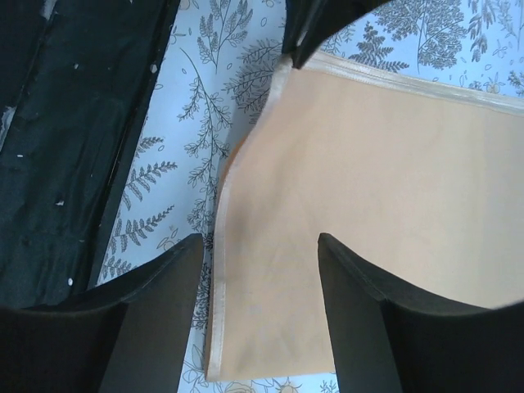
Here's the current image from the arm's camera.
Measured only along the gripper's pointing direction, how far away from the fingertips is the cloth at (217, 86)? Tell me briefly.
5 in or so.
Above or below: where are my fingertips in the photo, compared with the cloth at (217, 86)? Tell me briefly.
In the photo, the fingertips are below the cloth at (217, 86).
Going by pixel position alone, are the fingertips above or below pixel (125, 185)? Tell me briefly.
In the image, the fingertips are below pixel (125, 185).
